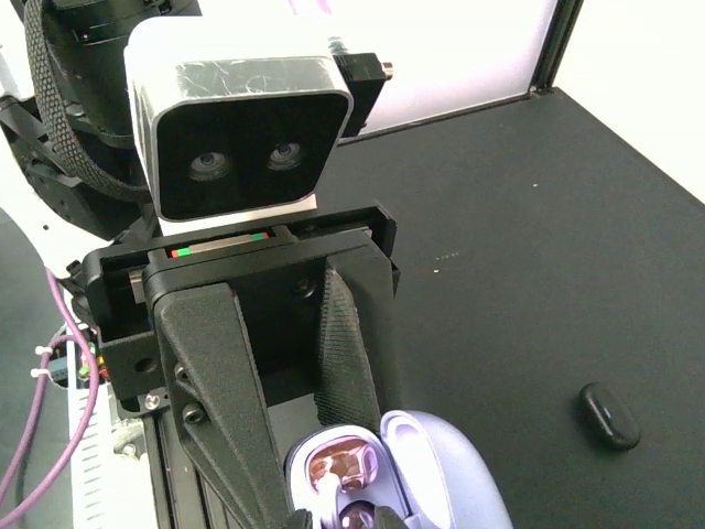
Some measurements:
Seen from the camera, the surface at column 457, row 243 lies at a depth of 62.9 cm.
Ranking the surface at column 410, row 479 and the surface at column 420, row 174 by depth, the farther comes out as the surface at column 420, row 174.
Looking at the surface at column 479, row 503 and the surface at column 684, row 452, what sits nearer the lens is the surface at column 479, row 503.
The distance of the surface at column 176, row 507 from the surface at column 420, row 174 is about 52.6 cm.
In this photo, of the surface at column 609, row 33 and the surface at column 176, row 507, the more distant one is the surface at column 609, row 33.
The Euclidean distance from the surface at column 457, row 243 to the surface at column 479, row 503 measures 53.9 cm.
